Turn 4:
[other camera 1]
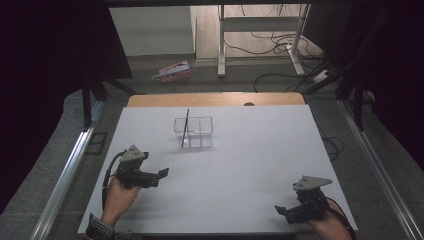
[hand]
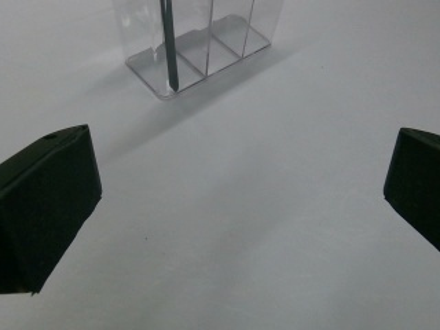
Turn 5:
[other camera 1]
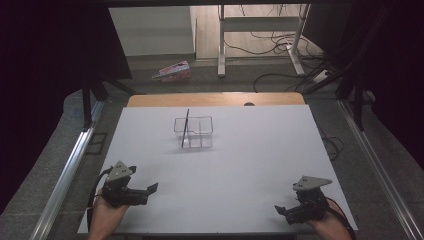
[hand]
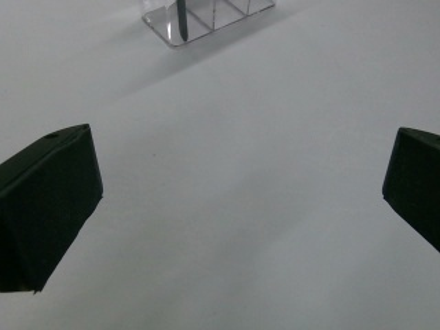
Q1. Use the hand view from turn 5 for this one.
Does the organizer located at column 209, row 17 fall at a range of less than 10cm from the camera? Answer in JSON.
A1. {"result": false}

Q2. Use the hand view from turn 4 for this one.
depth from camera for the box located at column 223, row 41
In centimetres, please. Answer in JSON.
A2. {"result_cm": 22.8}

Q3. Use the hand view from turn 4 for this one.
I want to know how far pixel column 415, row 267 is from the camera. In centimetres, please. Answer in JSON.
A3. {"result_cm": 18.1}

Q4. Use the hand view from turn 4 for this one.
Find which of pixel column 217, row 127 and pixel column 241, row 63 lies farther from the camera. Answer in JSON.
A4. {"result": "pixel column 241, row 63"}

